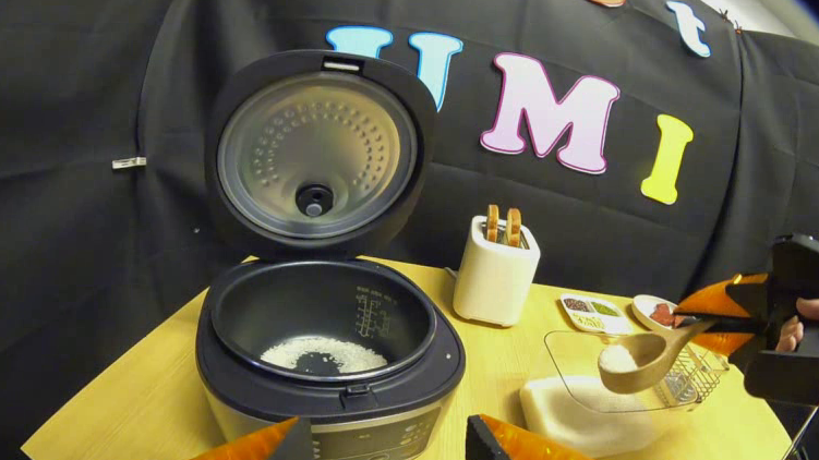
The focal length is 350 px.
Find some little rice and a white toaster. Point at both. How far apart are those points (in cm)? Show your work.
Little rice: at (337, 350), depth ~ 40.9 cm
White toaster: at (496, 271), depth ~ 55.9 cm
Offset in the image plane ~ 26.2 cm
Depth offset = 55.9 - 40.9 = 15.0 cm
Distance = sqrt(offset in the image plane**2 + depth offset**2) = sqrt(26.2**2 + 15.0**2) = 30.2 cm
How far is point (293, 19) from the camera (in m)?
0.657
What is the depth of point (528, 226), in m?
0.809
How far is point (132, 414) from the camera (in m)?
0.278
